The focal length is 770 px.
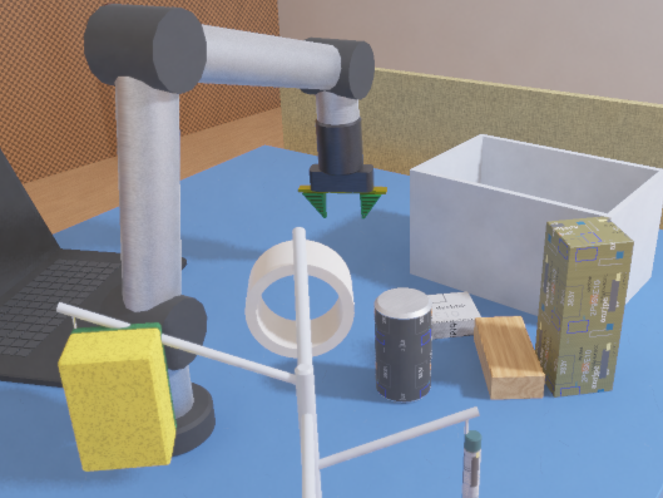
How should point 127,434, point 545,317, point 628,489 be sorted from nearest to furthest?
point 127,434, point 628,489, point 545,317

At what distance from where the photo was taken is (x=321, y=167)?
3.610ft

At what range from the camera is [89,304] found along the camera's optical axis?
44.00 inches

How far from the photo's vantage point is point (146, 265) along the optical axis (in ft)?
2.499

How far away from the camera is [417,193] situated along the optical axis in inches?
43.94

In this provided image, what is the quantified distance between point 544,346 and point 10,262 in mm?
799

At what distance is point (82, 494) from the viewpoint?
30.99 inches

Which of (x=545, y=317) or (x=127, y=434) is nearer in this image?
(x=127, y=434)

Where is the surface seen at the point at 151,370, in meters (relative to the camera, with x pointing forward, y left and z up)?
(0.466, 0.109, -0.073)

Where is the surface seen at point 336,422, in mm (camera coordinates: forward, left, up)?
(872, -6, -197)

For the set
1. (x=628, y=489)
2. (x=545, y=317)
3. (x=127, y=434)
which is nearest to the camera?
(x=127, y=434)

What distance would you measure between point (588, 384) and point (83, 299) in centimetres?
71.0

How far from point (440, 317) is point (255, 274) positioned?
1.312 ft

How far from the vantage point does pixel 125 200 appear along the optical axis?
75.0 centimetres

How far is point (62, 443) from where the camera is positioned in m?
0.861

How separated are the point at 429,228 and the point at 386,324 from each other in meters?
0.307

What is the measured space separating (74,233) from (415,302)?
755 millimetres

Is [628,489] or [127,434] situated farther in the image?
[628,489]

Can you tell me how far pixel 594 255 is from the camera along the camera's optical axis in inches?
32.03

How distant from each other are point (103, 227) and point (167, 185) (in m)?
0.691

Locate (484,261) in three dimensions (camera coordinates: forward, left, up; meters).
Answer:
(1.082, -0.216, -0.018)

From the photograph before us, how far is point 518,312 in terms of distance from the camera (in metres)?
1.066
